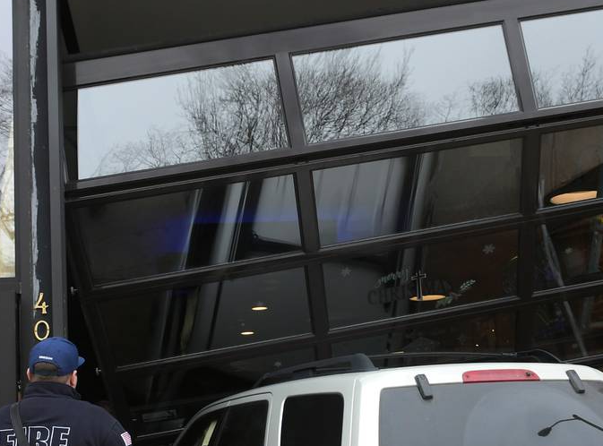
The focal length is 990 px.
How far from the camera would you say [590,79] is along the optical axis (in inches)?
253

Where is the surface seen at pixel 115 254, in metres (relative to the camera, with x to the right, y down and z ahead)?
(-1.26, 0.22, 6.68)

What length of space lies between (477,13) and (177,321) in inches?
115

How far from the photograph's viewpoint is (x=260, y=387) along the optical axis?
533 cm

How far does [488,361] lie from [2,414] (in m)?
2.24

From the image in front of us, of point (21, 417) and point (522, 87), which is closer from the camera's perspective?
point (21, 417)

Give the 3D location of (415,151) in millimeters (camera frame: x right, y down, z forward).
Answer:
(725, -449, 6330)

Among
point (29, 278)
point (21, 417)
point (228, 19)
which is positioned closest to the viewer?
point (21, 417)

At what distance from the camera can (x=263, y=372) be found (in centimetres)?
743

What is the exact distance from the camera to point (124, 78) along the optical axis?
20.9 feet

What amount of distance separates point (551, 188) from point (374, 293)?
55.4 inches

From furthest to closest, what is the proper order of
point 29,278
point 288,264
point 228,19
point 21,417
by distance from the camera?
point 228,19 > point 288,264 > point 29,278 > point 21,417

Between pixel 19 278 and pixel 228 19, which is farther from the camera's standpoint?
pixel 228 19

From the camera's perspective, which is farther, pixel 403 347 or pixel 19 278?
pixel 403 347

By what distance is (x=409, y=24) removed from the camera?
642 centimetres

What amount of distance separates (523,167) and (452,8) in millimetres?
1122

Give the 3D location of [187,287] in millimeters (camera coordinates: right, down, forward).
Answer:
(-787, 453, 6827)

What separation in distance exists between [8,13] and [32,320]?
1.85 metres

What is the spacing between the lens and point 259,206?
21.6 feet

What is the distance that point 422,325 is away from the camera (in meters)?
7.12

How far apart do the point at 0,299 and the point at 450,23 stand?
10.7ft

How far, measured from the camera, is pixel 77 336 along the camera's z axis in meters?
9.18

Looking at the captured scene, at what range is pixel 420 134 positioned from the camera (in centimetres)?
625
